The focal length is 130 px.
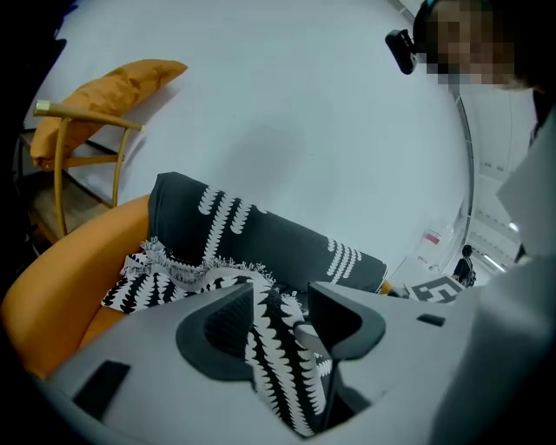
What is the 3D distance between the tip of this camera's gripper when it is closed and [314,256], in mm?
512

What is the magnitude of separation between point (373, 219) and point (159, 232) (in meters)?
1.033

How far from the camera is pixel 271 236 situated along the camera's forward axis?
511 millimetres

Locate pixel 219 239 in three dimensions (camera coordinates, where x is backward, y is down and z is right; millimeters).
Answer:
(-451, 69, -221)

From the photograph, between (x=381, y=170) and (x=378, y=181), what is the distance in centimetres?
5.9

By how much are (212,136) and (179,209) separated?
0.285 meters

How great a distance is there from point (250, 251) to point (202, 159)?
15.40 inches

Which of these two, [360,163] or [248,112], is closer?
[248,112]

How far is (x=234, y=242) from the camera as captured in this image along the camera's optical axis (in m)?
0.468

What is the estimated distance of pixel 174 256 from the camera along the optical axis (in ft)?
1.402

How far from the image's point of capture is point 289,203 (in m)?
0.542

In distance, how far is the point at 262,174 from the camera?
47.7 cm

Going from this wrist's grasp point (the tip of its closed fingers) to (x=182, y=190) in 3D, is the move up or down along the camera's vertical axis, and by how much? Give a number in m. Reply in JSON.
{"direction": "up", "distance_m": 0.157}

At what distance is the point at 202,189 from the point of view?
0.418 meters

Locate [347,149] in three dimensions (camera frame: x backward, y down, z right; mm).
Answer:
(-494, -309, 296)

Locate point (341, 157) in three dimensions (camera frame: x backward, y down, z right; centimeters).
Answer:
(-50.3, -27.2, 26.7)

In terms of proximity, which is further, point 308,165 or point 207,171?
point 308,165

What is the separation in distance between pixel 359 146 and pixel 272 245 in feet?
1.920

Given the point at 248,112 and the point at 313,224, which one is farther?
the point at 313,224

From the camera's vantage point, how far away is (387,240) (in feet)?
2.572

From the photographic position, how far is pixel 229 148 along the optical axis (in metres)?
0.418

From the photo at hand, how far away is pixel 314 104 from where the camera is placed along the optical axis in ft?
1.315

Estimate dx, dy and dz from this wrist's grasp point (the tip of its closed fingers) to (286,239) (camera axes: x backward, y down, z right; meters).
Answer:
(-0.422, 0.024, 0.018)

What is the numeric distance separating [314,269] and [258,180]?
478 millimetres

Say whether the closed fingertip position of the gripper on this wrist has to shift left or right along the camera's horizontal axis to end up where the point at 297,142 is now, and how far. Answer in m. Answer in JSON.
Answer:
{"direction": "right", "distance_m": 0.059}
